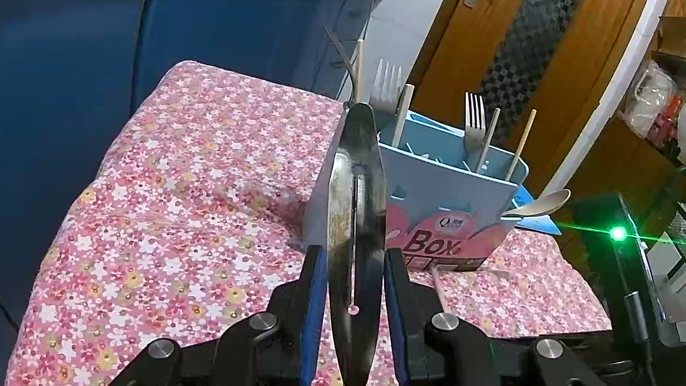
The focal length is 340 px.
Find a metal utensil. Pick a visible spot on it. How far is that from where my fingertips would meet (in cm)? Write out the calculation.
Where the fingertips would meet: pixel (358, 260), depth ~ 13.1 cm
Metal utensil: pixel (356, 202), depth ~ 11.8 cm
Forward = object depth - fingertip depth = 11.8 - 13.1 = -1.3 cm
Right of the fingertips ~ -0.1 cm
Down from the fingertips ~ -2.4 cm
Total distance = sqrt(forward**2 + right**2 + down**2) = sqrt((-1.3)**2 + (-0.1)**2 + (-2.4)**2) = 2.7 cm
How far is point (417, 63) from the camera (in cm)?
153.1
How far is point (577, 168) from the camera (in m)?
1.398
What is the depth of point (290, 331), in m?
0.078
